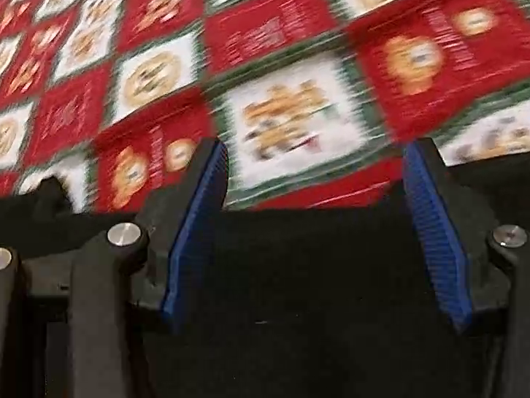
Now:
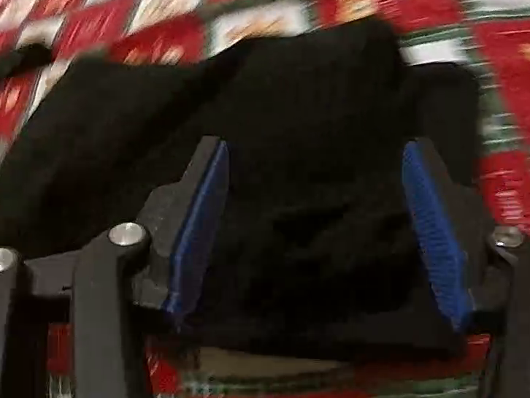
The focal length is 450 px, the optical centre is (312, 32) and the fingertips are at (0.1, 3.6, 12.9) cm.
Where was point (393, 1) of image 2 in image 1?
[460, 44]
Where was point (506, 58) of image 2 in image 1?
out of view
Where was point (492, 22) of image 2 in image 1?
out of view
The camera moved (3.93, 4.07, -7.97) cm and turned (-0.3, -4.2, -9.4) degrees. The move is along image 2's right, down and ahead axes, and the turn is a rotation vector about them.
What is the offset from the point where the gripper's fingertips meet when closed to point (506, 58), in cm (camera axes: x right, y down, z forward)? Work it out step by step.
In image 1: out of view, so can't triangulate
Depth by eye ≈ 23.8 cm
Right of the camera ≈ 11.0 cm
Down from the camera ≈ 1.5 cm
Offset = (right, down, depth) - fingertips = (11.0, 1.5, 23.8) - (0.1, 3.6, 12.9) = (10.9, -2.1, 10.9) cm
Between the fingers? no
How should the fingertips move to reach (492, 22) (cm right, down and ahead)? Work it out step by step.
In image 1: out of view, so can't triangulate
Depth by eye ≈ 26.3 cm
Right of the camera ≈ 11.1 cm
Down from the camera ≈ -0.6 cm
Offset = (right, down, depth) - fingertips = (11.1, -0.6, 26.3) - (0.1, 3.6, 12.9) = (11.0, -4.2, 13.4) cm
Between the fingers? no
